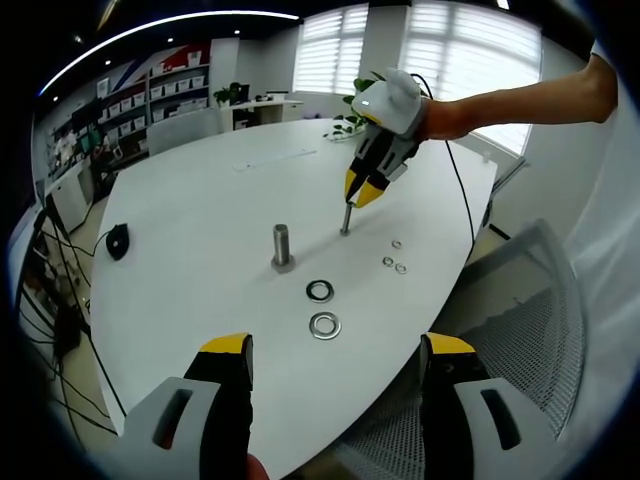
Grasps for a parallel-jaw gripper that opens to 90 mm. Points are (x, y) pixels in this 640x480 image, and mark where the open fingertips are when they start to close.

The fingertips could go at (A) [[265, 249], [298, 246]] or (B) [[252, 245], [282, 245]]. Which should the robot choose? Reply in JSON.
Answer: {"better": "A", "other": "finger_hits_object"}

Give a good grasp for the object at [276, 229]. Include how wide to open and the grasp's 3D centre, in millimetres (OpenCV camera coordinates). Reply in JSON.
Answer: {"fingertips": [[266, 246], [297, 245]], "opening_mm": 41, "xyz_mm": [-64, 1, 274]}

